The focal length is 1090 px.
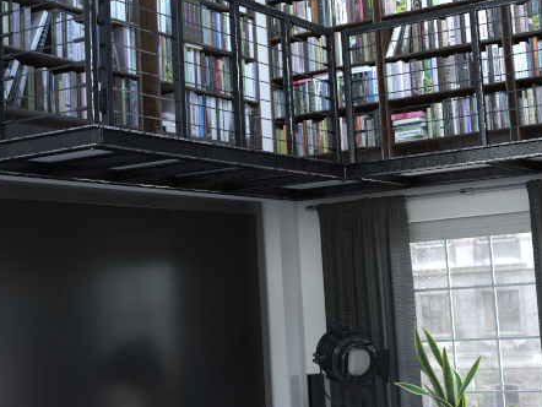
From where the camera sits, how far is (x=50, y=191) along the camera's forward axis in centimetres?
594

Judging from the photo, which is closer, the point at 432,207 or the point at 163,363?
the point at 163,363

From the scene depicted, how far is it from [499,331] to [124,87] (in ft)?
9.77

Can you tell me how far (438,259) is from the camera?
24.2ft

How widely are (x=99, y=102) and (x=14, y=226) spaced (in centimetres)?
122

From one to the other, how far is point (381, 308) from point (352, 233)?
1.81 ft

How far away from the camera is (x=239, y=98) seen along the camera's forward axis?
18.7 feet

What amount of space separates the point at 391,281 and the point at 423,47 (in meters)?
1.58

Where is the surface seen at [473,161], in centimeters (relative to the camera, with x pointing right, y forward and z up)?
(116, 613, 24)

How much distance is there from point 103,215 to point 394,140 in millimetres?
2063

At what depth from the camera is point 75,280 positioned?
6048 mm

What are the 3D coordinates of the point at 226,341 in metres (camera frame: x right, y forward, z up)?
(-0.29, 7.17, -0.90)

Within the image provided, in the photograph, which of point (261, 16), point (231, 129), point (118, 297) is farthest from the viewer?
point (261, 16)

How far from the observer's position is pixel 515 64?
670 cm

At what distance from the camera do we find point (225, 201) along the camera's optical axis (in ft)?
23.9

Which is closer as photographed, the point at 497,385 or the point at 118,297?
the point at 118,297

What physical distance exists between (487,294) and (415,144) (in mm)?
1109

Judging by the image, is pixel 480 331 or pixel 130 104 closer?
pixel 130 104

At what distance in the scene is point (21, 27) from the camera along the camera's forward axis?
5338 mm

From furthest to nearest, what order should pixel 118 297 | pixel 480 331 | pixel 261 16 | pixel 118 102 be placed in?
pixel 261 16 > pixel 480 331 > pixel 118 297 > pixel 118 102

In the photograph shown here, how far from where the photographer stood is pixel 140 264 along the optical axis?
6519mm

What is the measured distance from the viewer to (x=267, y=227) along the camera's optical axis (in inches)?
302

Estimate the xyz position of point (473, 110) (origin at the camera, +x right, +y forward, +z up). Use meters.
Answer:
(1.29, 6.85, 0.59)
